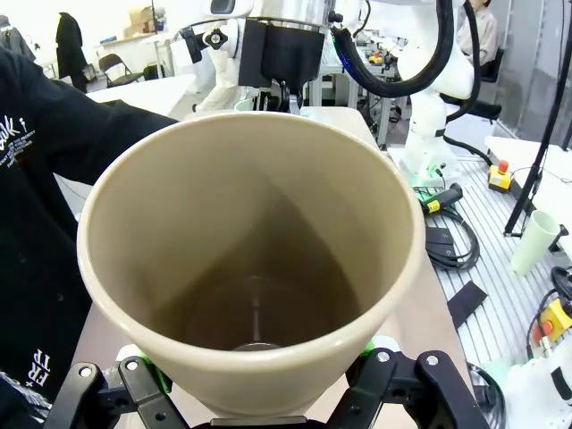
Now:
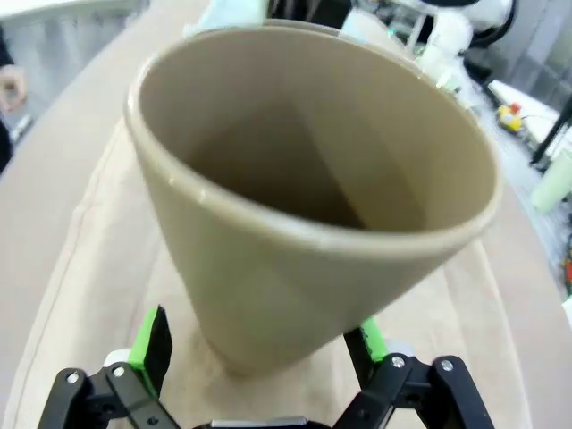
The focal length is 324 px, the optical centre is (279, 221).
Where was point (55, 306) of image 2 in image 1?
hidden
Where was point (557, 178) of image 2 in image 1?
[529, 242]
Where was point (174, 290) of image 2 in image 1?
[183, 393]
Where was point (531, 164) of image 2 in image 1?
[505, 233]
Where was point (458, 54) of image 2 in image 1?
[436, 133]
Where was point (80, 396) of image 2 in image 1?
on the gripper
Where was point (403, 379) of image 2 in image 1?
on the gripper
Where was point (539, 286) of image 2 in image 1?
hidden
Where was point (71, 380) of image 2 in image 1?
on the gripper
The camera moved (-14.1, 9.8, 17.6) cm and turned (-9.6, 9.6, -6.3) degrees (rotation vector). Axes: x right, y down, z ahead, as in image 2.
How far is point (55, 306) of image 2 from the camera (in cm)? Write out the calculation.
Same point in image 1: hidden, so can't triangulate
Depth ≈ 17.2 cm
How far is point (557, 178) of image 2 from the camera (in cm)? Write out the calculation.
Same point in image 1: (529, 242)
Lens distortion: too large to triangulate
Depth ≈ 53.2 cm
